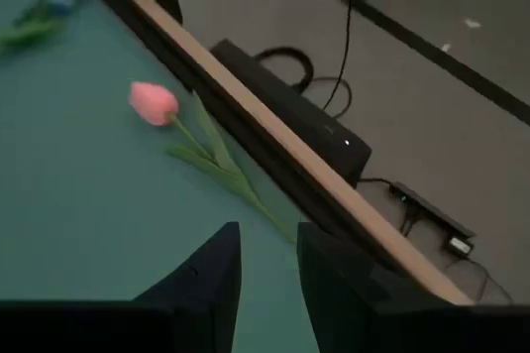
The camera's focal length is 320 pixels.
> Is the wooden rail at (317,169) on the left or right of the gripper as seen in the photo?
right
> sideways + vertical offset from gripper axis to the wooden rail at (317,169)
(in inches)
right by 1.9 / down by 0.9
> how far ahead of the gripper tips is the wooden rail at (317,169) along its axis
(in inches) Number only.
5.3
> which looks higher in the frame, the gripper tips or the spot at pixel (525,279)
the gripper tips
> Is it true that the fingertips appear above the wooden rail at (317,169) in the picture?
no
